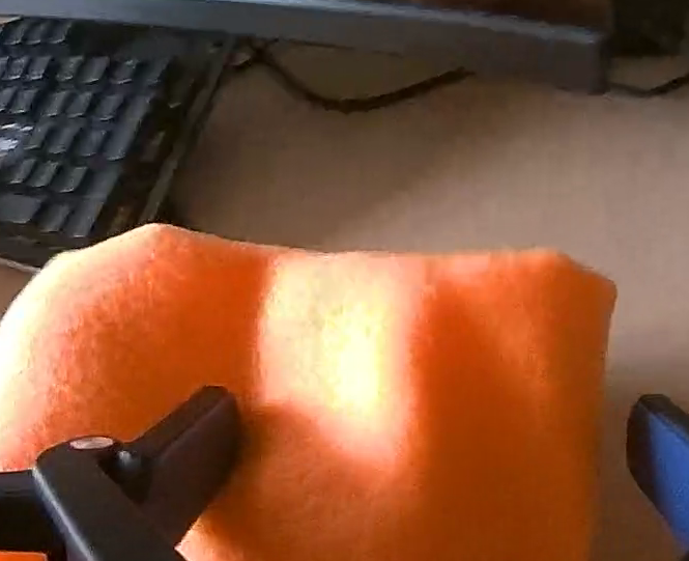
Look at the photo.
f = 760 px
From where the picture was taken, the surface at column 284, row 508 is about 12.7 cm away.
Of the surface at column 231, row 57 and the surface at column 370, row 222, the more distant from the viewpoint is the surface at column 231, row 57.
Between the surface at column 378, row 34 and the surface at column 132, row 37, the distance is 14.2 cm.
The camera sees the surface at column 132, row 37 at a depth of 32.1 cm.
The surface at column 605, row 104 has a depth from the camera of 29.6 cm.
The picture puts the surface at column 378, row 34 at a depth of 22.8 cm.
Looking through the camera, the surface at column 9, row 531 is about 9.0 cm away.
The surface at column 605, row 104 lies at a distance from the surface at column 9, row 531 of about 27.2 cm.
